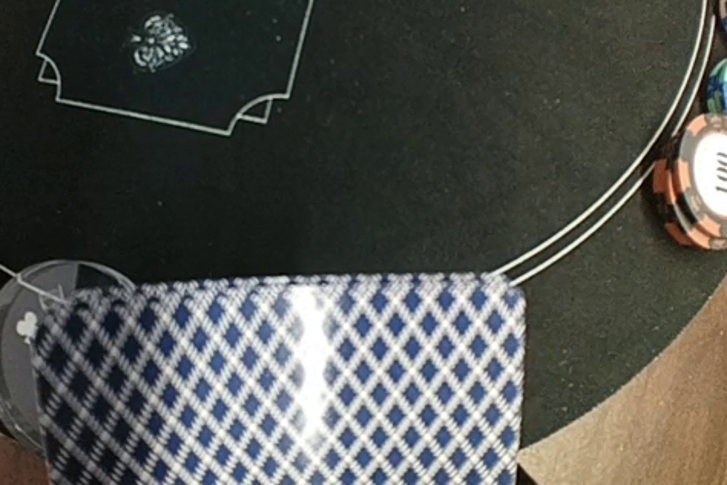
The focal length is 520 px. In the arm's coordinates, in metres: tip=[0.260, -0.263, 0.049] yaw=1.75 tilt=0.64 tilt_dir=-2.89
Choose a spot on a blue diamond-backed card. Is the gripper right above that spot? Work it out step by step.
Blue diamond-backed card: at (339, 404)
Where the gripper would land: (316, 449)
Offset right in the picture ~ 0.005 m
Offset up in the picture ~ 0.018 m
Picture right, in the arm's axes = (cos(yaw), sin(yaw)) = (cos(1.75), sin(1.75)) = (-0.178, 0.984)
Picture up, in the arm's axes = (-sin(yaw), cos(yaw)) = (-0.984, -0.178)
Move = offset right * picture right + offset up * picture up = 0.005 * (-0.178, 0.984) + 0.018 * (-0.984, -0.178) = (-0.019, 0.002) m
Goal = tip + move = (0.260, -0.263) + (-0.019, 0.002) = (0.241, -0.261) m
Distance to move = sqrt((-0.019)**2 + 0.002**2) = 0.019 m
Lined up (within 0.02 m)? 0.019 < 0.02, so yes
